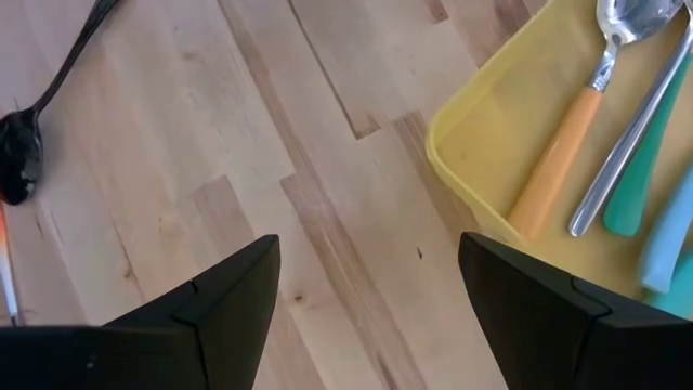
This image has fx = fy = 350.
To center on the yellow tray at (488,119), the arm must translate right.
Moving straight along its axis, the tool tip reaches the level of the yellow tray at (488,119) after 12.5cm.
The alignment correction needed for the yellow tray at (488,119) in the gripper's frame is 7.8cm right and 2.2cm up.
